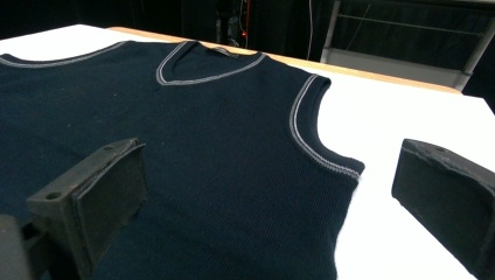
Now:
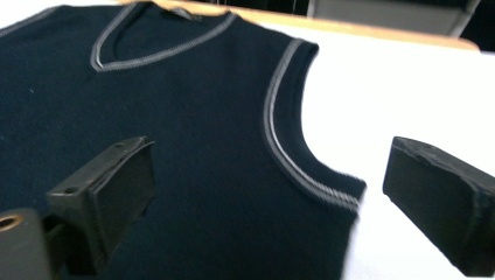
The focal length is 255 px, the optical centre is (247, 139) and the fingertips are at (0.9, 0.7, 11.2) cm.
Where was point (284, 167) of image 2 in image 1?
[305, 152]
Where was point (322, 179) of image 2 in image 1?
[332, 159]
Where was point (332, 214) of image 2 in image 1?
[338, 179]
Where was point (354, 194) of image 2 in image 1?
[356, 170]
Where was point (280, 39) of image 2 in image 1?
[301, 73]
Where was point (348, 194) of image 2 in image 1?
[352, 169]
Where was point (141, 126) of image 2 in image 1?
[198, 122]
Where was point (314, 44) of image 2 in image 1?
[327, 78]
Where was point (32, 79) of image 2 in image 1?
[114, 88]
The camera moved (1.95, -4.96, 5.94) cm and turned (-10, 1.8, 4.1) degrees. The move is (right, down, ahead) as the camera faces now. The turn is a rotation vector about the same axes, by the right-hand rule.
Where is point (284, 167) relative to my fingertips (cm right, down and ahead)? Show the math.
In image 1: (305, 152)
Lens distortion: small
Without the rotation = (305, 152) rotated by (10, -1.8, -4.1) degrees = (296, 103)
Shift in y = 103 − 167 = -64 px
Pixels from centre = 103 − 139 = -36 px
Depth = (focal length × move down − pixels from centre × move ahead) / shift = (255 × (-4.96) − (-36) × 5.94) / (-64) = (-1264.8 − (-213.84)) / (-64) = -1050.96 / (-64) = 16.4 cm
Right of the camera = (x − centre x) × depth / focal length = (284 − 247) × 16.4 / 255 = 2.4 cm
Down from the camera = (y − centre y) × depth / focal length = (167 − 139) × 16.4 / 255 = 1.8 cm
Offset = (right, down, depth) − fingertips = (2.4, 1.8, 16.4) − (0.9, 0.7, 11.2) = (1.5, 1.1, 5.2) cm
If I closed now, would that point be between the fingertips? no
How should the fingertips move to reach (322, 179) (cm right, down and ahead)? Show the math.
In image 1: (332, 159)
Lens distortion: small
Without the rotation = (332, 159) rotated by (10, -1.8, -4.1) degrees = (323, 109)
Shift in y = 109 − 179 = -70 px
Pixels from centre = 109 − 139 = -30 px
Depth = (focal length × move down − pixels from centre × move ahead) / shift = (255 × (-4.96) − (-30) × 5.94) / (-70) = (-1264.8 − (-178.2)) / (-70) = -1086.6 / (-70) = 15.5 cm
Right of the camera = (x − centre x) × depth / focal length = (322 − 247) × 15.5 / 255 = 4.6 cm
Down from the camera = (y − centre y) × depth / focal length = (179 − 139) × 15.5 / 255 = 2.4 cm
Offset = (right, down, depth) − fingertips = (4.6, 2.4, 15.5) − (0.9, 0.7, 11.2) = (3.7, 1.7, 4.3) cm
If I closed now, would that point be between the fingertips? no
